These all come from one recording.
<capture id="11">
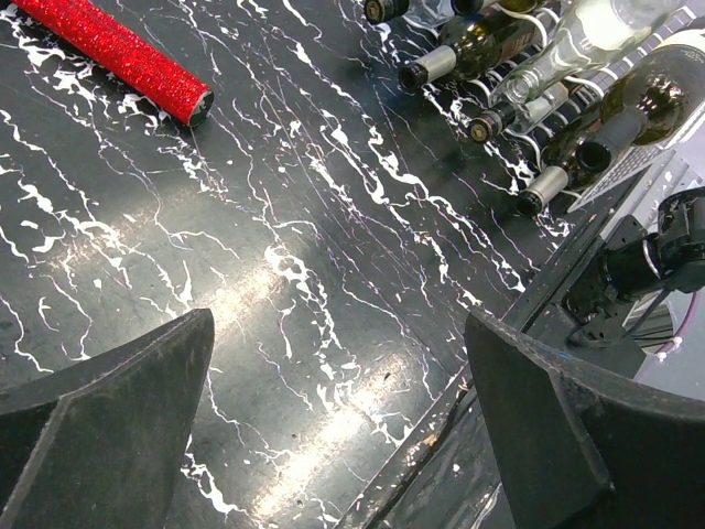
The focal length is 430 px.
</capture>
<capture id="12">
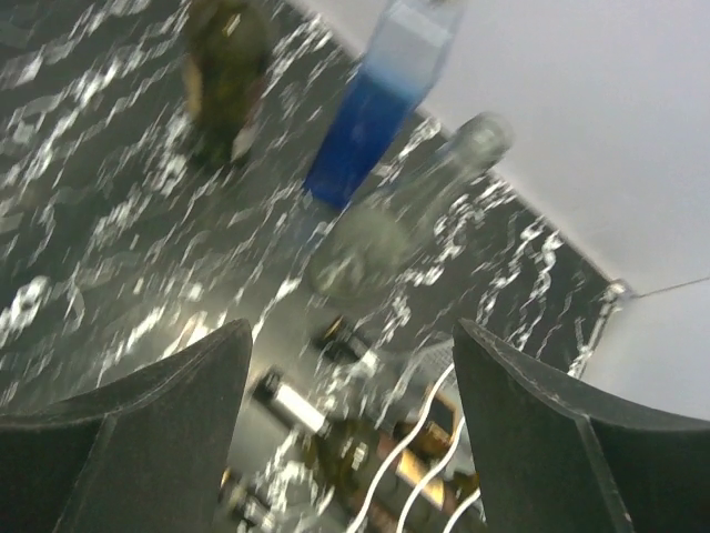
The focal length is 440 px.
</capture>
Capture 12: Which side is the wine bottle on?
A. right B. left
B
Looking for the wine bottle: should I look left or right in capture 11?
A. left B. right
B
